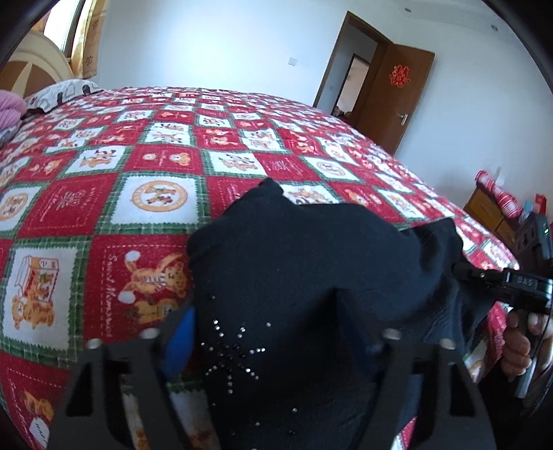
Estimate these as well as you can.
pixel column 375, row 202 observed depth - 28.4 cm
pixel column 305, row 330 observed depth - 9.7 cm
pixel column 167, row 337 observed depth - 6.6 cm
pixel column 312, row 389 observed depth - 7.7 cm
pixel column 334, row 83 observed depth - 332.3 cm
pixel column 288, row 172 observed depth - 29.8 cm
